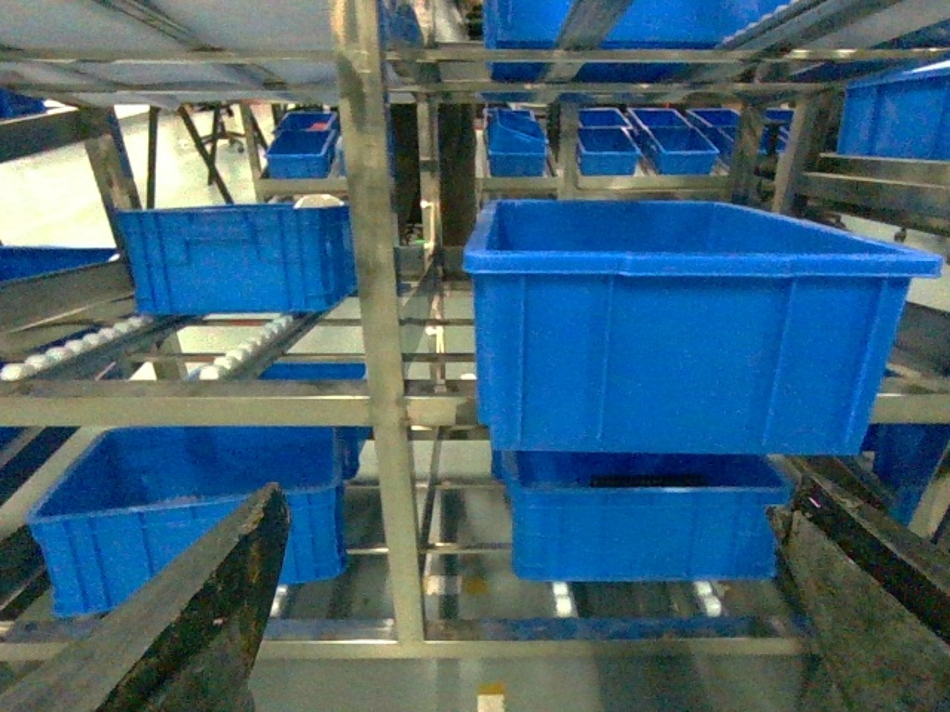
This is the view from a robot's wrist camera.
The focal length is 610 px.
Seen from the wrist camera, the blue bin seen at column 644, row 325 is offset from the fingertips by 0.113 metres right.
Seen from the camera, the blue bin seen at column 644, row 325 lies at a depth of 0.461 metres.
